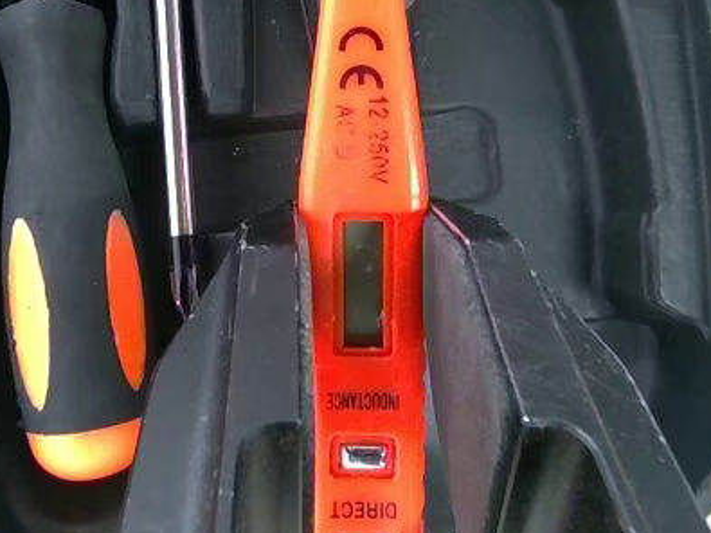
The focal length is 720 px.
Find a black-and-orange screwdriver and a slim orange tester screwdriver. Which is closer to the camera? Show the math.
Black-and-orange screwdriver: pixel (72, 274), depth ≈ 11.7 cm
Slim orange tester screwdriver: pixel (357, 112), depth ≈ 9.1 cm
Compare the depths: 9.1 < 11.7
Closer: slim orange tester screwdriver
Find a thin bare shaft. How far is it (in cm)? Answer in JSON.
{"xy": [164, 58], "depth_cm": 12.7}
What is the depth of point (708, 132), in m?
0.124
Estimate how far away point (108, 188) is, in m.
0.122
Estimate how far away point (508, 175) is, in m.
0.142
